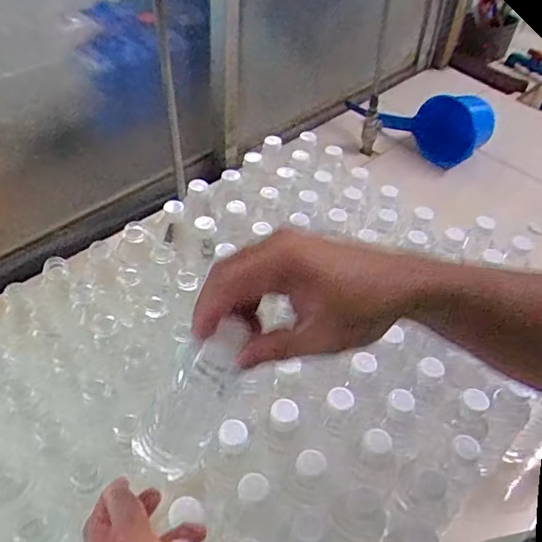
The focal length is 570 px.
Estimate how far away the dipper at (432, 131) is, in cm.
118.3
